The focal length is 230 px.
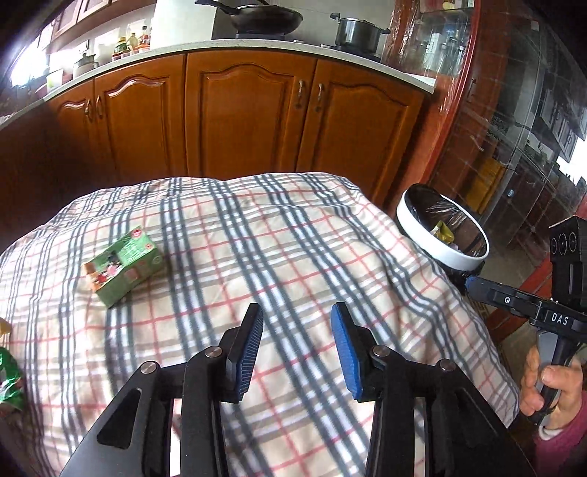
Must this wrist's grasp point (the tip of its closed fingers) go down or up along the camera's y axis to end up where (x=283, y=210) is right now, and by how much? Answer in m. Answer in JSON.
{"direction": "up", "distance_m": 0.089}

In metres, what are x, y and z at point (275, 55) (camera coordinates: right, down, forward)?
(-0.067, -0.622, 0.541)

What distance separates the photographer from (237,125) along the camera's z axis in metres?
0.72

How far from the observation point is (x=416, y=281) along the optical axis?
249mm

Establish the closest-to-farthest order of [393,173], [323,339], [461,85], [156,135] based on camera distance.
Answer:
[323,339], [461,85], [156,135], [393,173]

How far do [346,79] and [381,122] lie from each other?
21.3cm

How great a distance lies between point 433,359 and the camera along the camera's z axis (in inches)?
6.74

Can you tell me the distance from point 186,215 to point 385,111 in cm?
77.9

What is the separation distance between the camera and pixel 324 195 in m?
0.36

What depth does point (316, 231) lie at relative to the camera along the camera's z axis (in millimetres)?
291

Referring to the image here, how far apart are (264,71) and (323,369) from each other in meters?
0.80

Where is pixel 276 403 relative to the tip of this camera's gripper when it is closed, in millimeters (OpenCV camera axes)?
(-15, 81, 19)

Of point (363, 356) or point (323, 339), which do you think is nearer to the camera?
point (363, 356)

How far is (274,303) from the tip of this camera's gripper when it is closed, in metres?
0.09

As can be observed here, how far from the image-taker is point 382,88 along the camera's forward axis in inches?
24.61

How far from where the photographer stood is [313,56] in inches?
21.59

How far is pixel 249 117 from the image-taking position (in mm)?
699

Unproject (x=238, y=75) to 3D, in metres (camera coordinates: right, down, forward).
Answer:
(-0.188, -0.573, 0.580)

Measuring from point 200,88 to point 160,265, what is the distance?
696 millimetres

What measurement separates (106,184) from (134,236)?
94.4 cm

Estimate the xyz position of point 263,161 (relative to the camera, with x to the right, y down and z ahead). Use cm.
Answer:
(-12.3, -34.1, 83.1)

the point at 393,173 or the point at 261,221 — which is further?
the point at 393,173

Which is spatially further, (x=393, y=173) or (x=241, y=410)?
(x=393, y=173)

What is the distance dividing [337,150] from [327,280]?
720 mm

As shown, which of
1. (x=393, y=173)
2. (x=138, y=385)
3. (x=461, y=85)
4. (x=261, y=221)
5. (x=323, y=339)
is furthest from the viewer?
(x=393, y=173)

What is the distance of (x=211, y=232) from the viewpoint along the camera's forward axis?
0.887 ft

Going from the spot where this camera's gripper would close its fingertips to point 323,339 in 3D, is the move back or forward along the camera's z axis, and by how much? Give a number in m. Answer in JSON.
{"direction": "forward", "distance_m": 0.063}
